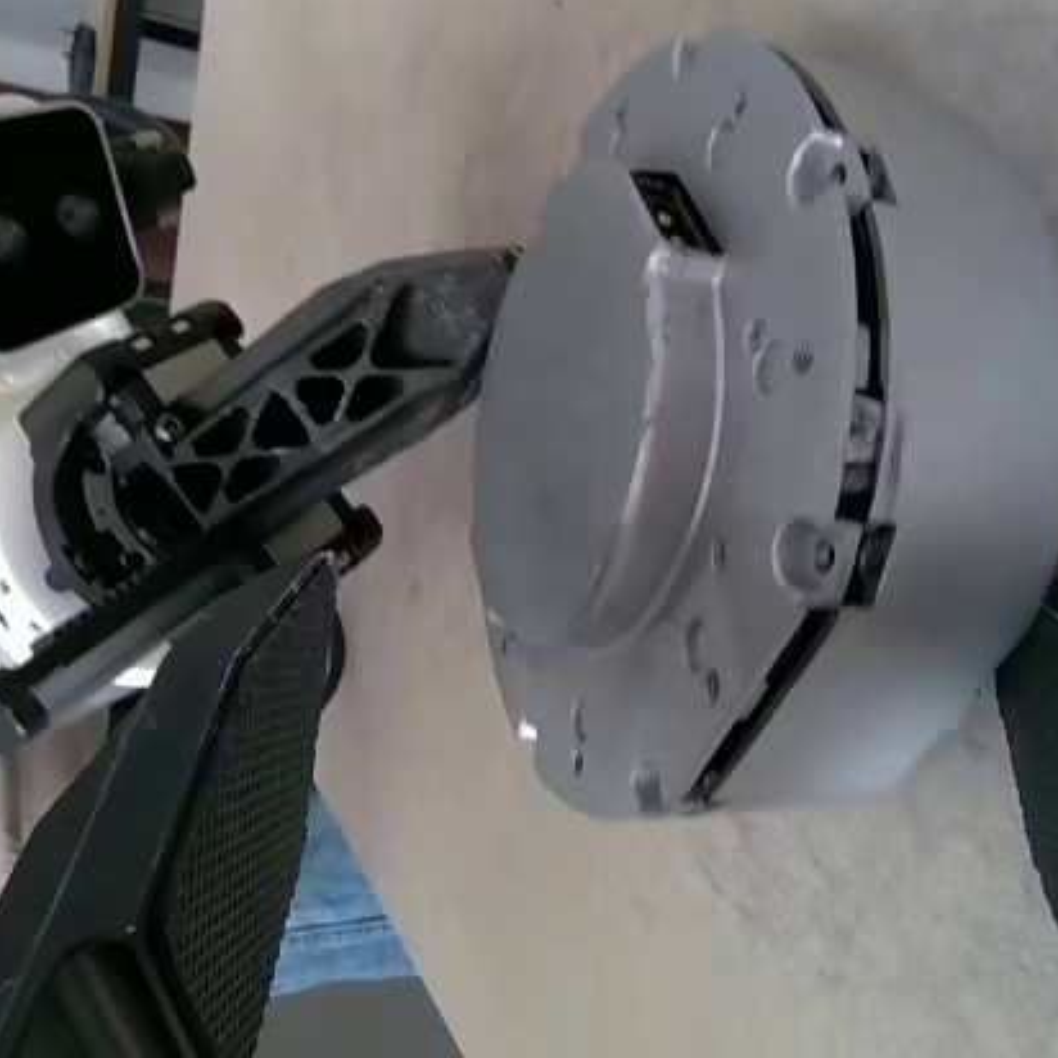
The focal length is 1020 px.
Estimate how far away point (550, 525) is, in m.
0.11
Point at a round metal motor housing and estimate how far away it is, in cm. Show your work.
Pixel: (784, 404)
Opposite edges: (701, 806), (852, 72)
Size in the image = √((852 - 701)² + (806 - 72)²) = 749 px
Actual size ≈ 6.6 cm
Depth = focal length · actual size / size in the image = 1020 · 6.6 / 749 = 9.0 cm
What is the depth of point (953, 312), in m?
0.08
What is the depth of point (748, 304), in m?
0.09
